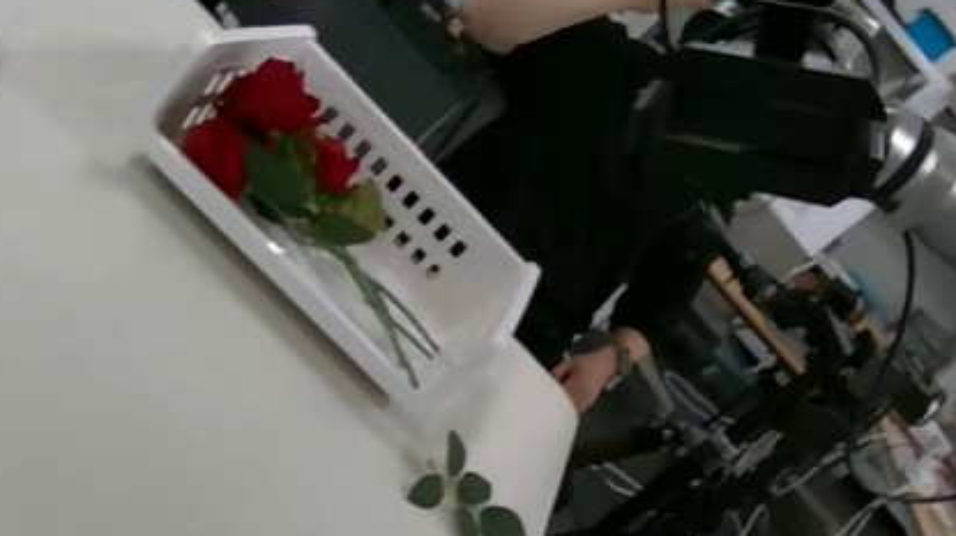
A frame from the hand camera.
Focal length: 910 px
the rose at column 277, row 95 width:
6.4 cm
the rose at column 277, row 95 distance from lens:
77.8 cm
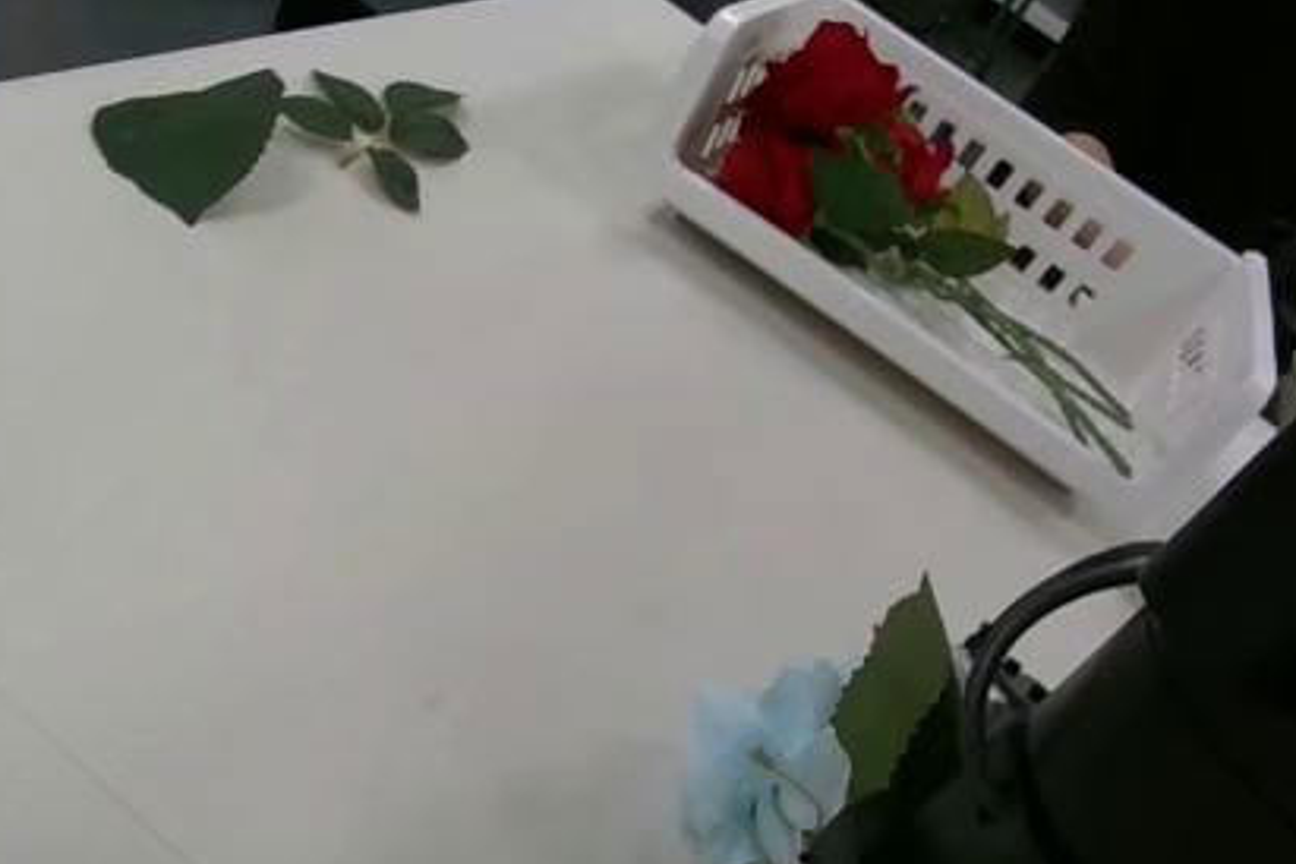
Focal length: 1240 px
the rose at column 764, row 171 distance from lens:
72.6 cm
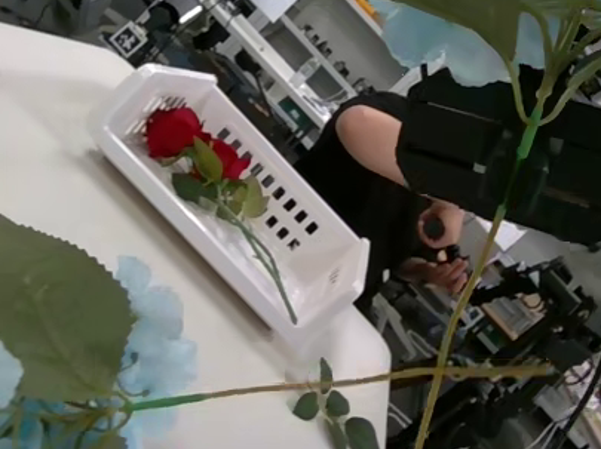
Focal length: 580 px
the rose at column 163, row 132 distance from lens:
75.4 cm
